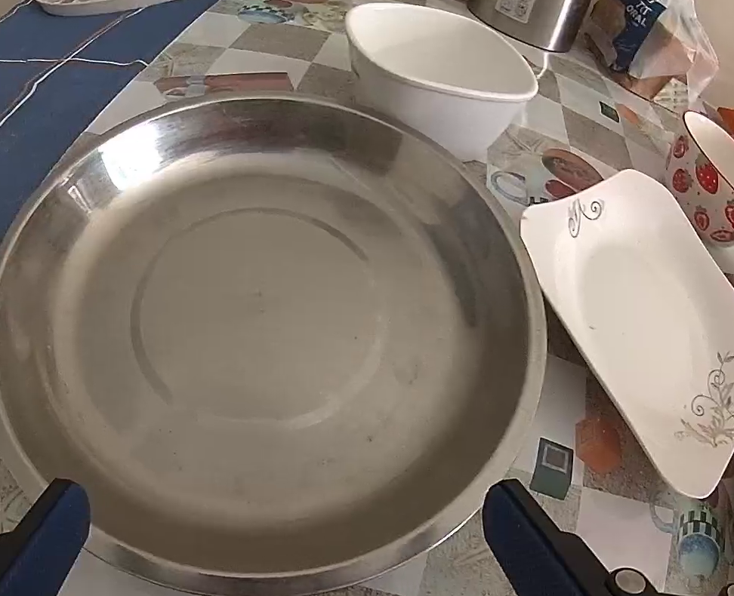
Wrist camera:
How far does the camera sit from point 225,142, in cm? Roughly 23.5 cm.
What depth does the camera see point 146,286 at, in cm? It's 19.3 cm away.
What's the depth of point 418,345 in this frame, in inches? The depth is 8.0 in.
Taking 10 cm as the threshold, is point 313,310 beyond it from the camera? yep
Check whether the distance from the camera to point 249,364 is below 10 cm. nope
